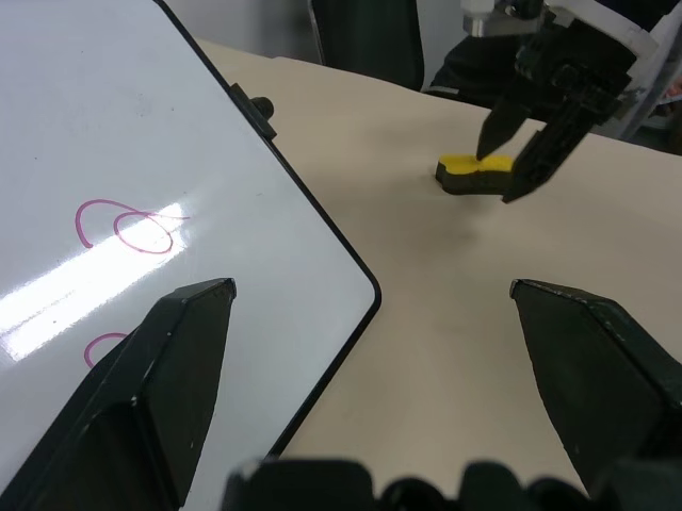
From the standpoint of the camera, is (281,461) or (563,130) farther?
(563,130)

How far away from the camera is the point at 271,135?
212 millimetres

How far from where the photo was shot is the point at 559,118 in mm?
236

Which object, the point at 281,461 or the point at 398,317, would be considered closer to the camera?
the point at 281,461

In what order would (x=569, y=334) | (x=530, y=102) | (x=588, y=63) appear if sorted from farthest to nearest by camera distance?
(x=530, y=102), (x=588, y=63), (x=569, y=334)

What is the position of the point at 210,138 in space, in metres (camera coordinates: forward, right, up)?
(0.190, -0.058, 0.056)

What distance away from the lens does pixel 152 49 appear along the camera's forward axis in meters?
0.184

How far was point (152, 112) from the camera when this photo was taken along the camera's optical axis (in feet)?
0.575

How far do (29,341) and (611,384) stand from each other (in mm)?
148

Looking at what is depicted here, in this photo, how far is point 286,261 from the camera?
0.198 metres

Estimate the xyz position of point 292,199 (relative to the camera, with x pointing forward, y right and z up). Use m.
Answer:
(0.210, -0.023, 0.031)

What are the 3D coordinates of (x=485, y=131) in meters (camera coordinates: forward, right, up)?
(0.325, 0.115, 0.102)

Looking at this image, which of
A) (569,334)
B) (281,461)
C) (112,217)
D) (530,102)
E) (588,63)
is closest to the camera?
(281,461)

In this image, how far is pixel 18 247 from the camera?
0.130 meters

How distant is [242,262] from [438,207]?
0.203 meters

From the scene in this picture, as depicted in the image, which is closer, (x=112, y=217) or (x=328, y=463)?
(x=328, y=463)

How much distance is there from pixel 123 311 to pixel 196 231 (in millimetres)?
44

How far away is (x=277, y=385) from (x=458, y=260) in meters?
0.165

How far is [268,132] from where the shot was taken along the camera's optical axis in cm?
21.1

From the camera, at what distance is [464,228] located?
1.042 feet

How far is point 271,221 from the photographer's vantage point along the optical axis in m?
0.198
